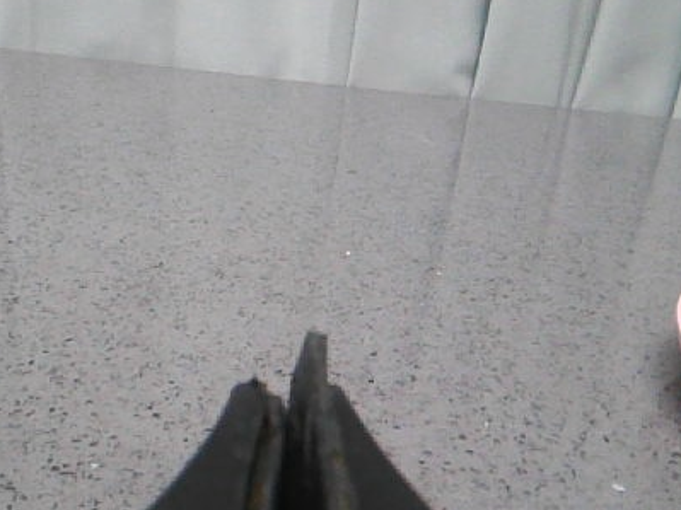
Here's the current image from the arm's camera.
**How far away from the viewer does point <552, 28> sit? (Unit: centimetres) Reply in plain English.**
75.6 centimetres or so.

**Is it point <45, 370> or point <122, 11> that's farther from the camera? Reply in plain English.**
My answer is point <122, 11>.

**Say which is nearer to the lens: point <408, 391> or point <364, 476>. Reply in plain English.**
Going with point <364, 476>.

